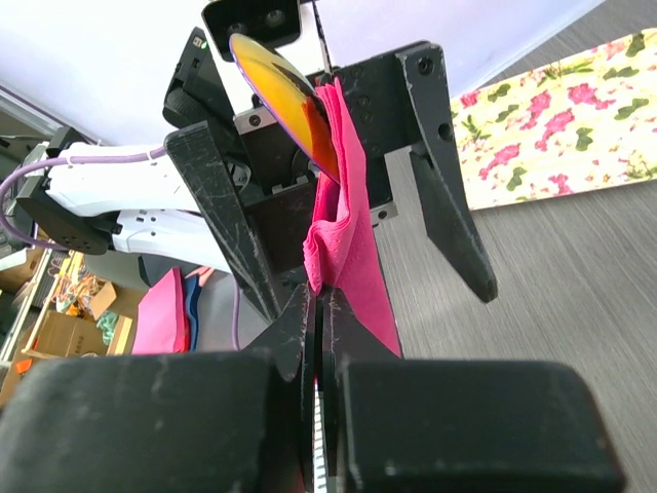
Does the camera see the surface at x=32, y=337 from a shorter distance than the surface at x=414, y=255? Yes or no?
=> no
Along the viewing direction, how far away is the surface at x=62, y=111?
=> 0.645 m
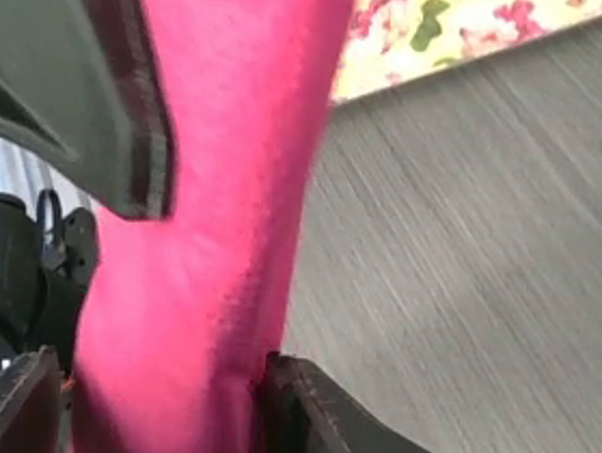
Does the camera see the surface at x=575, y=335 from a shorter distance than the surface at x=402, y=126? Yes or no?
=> yes
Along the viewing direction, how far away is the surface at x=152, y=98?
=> 0.098 m
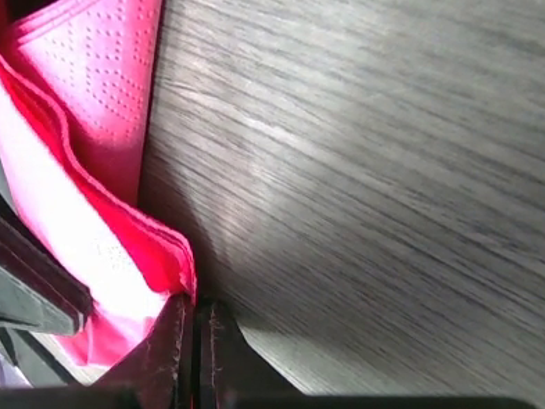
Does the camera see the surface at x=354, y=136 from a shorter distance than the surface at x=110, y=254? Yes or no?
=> yes
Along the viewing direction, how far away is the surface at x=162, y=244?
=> 0.131 m
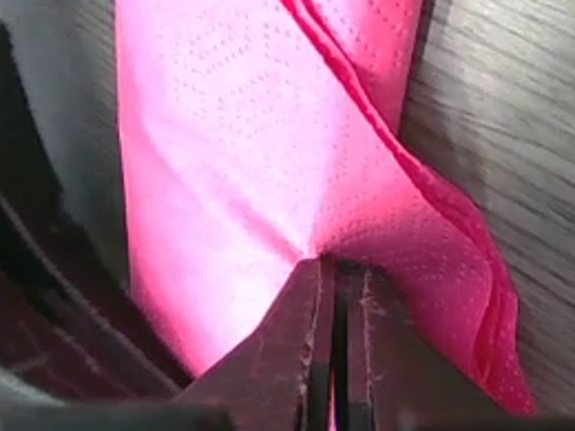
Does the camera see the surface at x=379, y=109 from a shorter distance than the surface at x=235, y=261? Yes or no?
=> yes
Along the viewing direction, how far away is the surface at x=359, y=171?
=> 0.128 m
